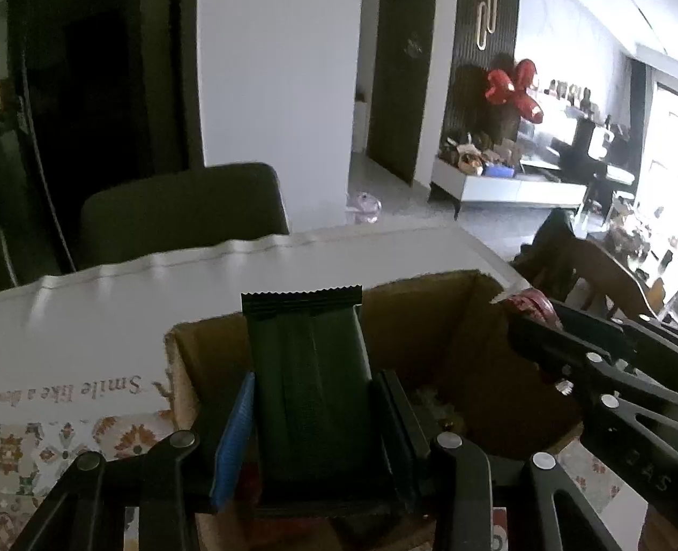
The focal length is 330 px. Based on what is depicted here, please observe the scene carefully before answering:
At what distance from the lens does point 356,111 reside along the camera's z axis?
10.217 ft

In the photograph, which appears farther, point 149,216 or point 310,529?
point 149,216

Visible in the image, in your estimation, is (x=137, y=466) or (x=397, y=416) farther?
(x=397, y=416)

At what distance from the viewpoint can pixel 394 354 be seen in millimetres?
260

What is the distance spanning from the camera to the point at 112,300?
38.7cm

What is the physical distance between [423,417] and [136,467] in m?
0.080

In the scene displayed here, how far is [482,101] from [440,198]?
894mm

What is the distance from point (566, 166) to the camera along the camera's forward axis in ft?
9.282

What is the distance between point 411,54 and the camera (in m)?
2.361

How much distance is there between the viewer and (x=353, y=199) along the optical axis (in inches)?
73.38

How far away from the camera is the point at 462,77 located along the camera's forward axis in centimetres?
201.1

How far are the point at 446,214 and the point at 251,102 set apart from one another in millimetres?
1732

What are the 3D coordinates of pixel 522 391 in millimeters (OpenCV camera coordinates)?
(141, 85, 212)

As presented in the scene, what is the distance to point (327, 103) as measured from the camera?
1156 millimetres

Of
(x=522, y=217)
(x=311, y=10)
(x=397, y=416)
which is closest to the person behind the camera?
(x=397, y=416)

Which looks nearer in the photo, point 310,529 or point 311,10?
point 310,529

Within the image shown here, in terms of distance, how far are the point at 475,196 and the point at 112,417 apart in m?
2.400

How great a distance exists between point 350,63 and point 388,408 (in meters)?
1.313

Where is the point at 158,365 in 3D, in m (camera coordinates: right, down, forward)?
(-0.199, 0.098, 0.315)

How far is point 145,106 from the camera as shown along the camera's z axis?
1.014m

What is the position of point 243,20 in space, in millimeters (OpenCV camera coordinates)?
(-303, -879, 841)

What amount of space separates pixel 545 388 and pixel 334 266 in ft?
1.149

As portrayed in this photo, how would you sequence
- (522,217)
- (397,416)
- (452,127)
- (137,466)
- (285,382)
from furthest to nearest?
(522,217) > (452,127) > (285,382) > (397,416) > (137,466)
